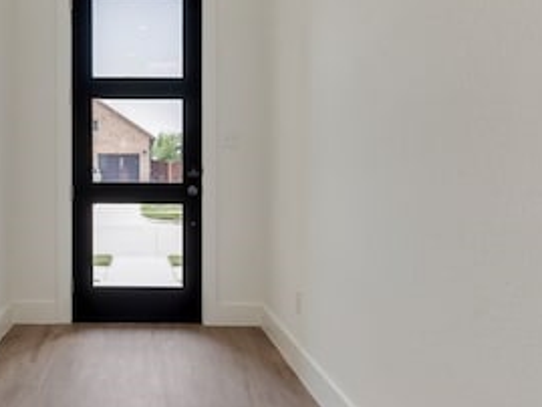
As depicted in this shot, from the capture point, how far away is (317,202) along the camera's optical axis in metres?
2.96

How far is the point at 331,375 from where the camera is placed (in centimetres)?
278

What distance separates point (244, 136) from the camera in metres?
4.09

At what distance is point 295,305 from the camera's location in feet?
11.2

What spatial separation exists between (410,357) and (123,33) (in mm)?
2879

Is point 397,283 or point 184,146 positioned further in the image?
point 184,146

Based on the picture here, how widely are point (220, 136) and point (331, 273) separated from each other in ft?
5.24

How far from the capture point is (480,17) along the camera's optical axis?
63.0 inches

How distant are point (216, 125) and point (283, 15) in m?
0.85

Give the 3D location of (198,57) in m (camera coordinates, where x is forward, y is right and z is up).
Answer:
(4.06, -0.49, 0.97)

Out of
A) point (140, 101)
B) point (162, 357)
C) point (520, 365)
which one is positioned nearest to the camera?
point (520, 365)

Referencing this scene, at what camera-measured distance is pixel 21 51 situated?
12.4ft

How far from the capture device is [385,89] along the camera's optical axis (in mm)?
2164

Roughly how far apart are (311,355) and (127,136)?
1885 mm

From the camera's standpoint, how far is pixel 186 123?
13.4ft

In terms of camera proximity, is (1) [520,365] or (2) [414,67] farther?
(2) [414,67]

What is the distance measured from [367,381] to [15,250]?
2.50 meters

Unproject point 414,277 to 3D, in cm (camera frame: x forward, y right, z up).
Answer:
(198, 40, -21)

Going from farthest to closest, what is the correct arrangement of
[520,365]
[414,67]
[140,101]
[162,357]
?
[140,101] > [162,357] > [414,67] > [520,365]

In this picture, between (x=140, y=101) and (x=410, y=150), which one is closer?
(x=410, y=150)

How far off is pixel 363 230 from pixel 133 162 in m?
2.10

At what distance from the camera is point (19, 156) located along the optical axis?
3.82m

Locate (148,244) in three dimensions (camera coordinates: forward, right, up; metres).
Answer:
(4.12, -0.84, -0.28)
